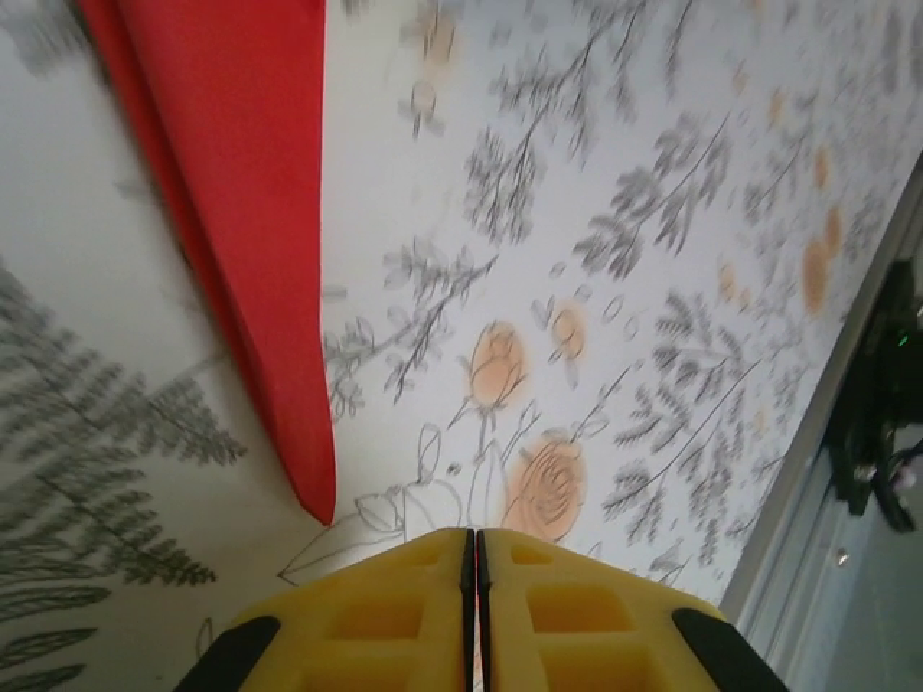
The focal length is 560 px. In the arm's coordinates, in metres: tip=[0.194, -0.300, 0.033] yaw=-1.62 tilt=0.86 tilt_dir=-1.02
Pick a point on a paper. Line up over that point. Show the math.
Paper: pixel (247, 216)
Spot straight below the gripper: (398, 522)
Gap right in the picture ≈ -0.030 m
Gap up in the picture ≈ 0.055 m
Picture right, in the arm's axes = (cos(yaw), sin(yaw)) = (cos(-1.62), sin(-1.62)) = (-0.049, -0.999)
Picture up, in the arm's axes = (-sin(yaw), cos(yaw)) = (0.999, -0.049)
Move = gap right × picture right + gap up × picture up = -0.030 × (-0.049, -0.999) + 0.055 × (0.999, -0.049) = (0.056, 0.027) m
Target = tip + move = (0.194, -0.300) + (0.056, 0.027) = (0.250, -0.273) m
Length of the move = √(0.056² + 0.027²) = 0.062 m
Already lined up (within 0.02 m)? 0.062 ≥ 0.02, so no
